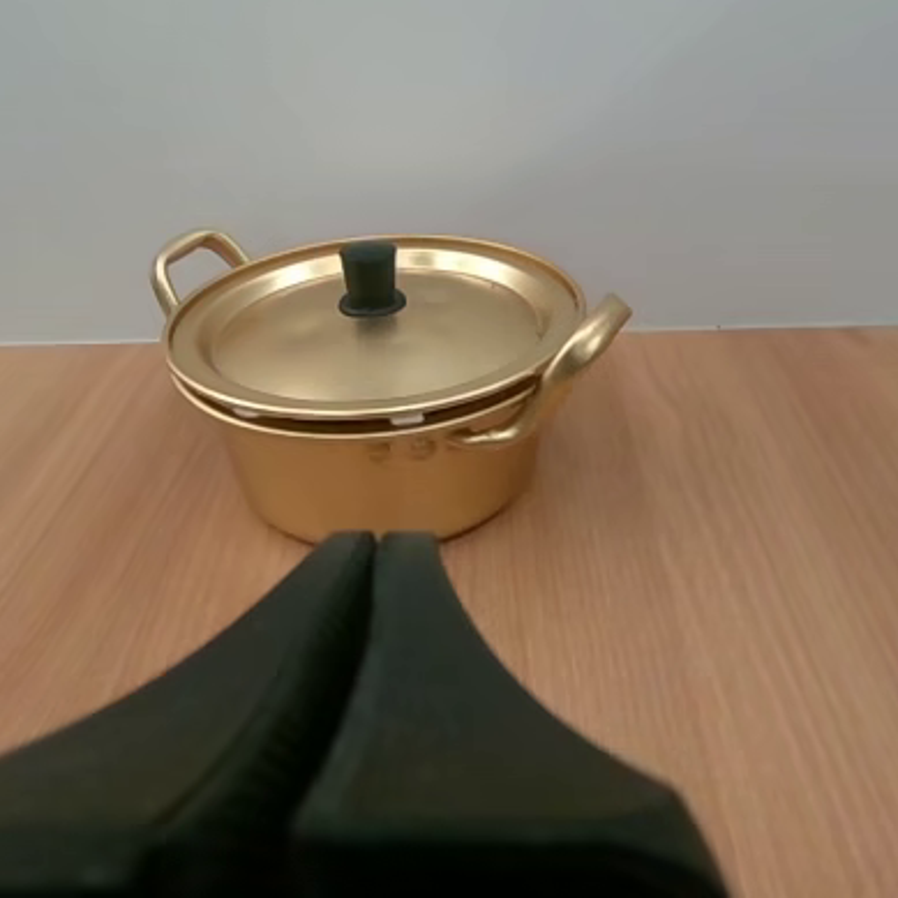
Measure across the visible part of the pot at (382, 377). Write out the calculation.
Real size ≈ 14.1 cm
Edges: (176, 384), (566, 393)
Size in pixels = √((566 - 176)² + (393 - 384)²) = 390 px
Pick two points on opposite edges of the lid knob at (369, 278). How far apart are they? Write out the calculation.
Real size ≈ 2.9 cm
Edges: (367, 244), (373, 315)
Size in pixels = √((373 - 367)² + (315 - 244)²) = 71 px
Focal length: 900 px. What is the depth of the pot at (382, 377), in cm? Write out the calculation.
Depth = focal length × real size / size in pixels = 900 × 14.1 / 390 = 32.5 cm
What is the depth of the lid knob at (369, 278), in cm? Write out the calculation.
Depth = focal length × real size / size in pixels = 900 × 2.9 / 71 = 36.8 cm
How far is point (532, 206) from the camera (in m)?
0.474
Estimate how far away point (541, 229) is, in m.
0.480
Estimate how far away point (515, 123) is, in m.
0.453
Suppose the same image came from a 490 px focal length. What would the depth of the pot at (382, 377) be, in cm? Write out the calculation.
Depth = focal length × real size / size in pixels = 490 × 14.1 / 390 = 17.7 cm
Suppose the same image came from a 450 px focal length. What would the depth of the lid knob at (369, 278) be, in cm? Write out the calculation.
Depth = focal length × real size / size in pixels = 450 × 2.9 / 71 = 18.4 cm
